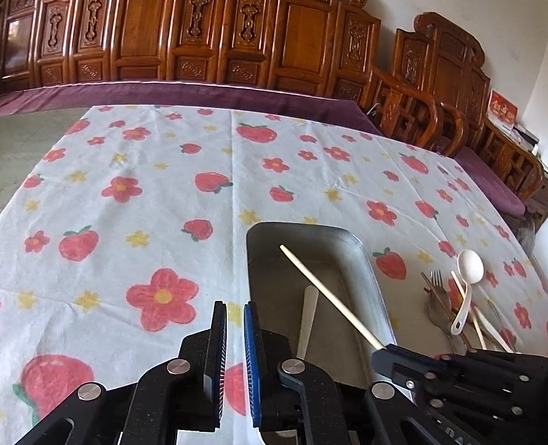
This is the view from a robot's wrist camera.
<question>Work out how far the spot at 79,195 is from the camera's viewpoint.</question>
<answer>Looks like 32.5 cm.</answer>
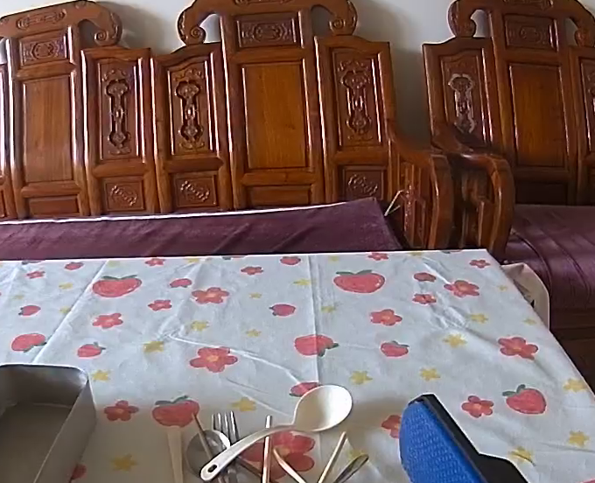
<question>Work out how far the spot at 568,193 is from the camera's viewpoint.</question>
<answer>Looks like 151.8 cm.</answer>
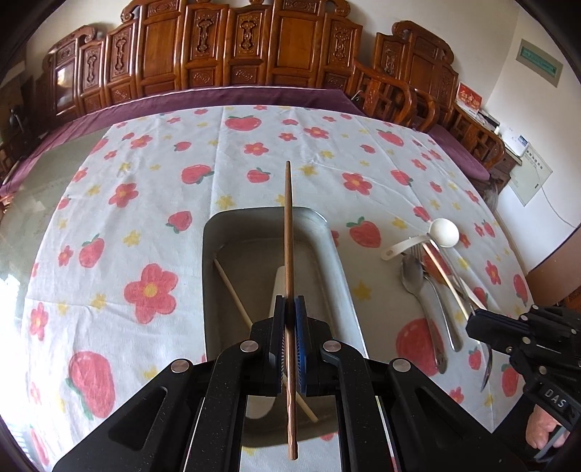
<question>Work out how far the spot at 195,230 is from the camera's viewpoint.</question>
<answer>Looks like 26.0 cm.</answer>
